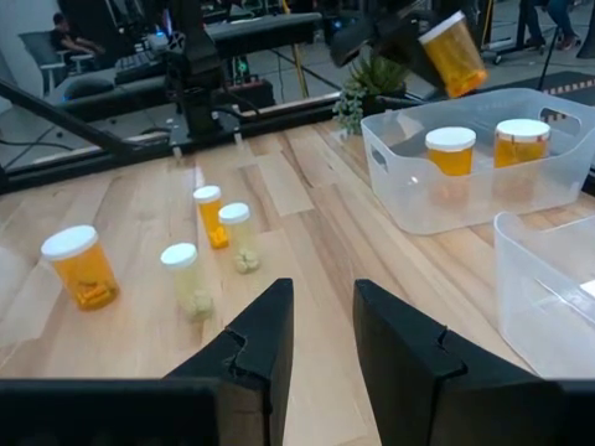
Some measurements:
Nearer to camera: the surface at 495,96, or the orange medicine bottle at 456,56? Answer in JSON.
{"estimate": "orange medicine bottle at 456,56"}
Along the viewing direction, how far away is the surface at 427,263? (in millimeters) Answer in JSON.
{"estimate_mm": 331}
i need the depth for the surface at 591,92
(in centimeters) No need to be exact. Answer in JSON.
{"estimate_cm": 318}
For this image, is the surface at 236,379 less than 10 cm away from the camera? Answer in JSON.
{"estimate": true}
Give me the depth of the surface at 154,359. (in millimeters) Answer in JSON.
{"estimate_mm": 292}
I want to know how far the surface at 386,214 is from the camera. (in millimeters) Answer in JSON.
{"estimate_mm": 413}
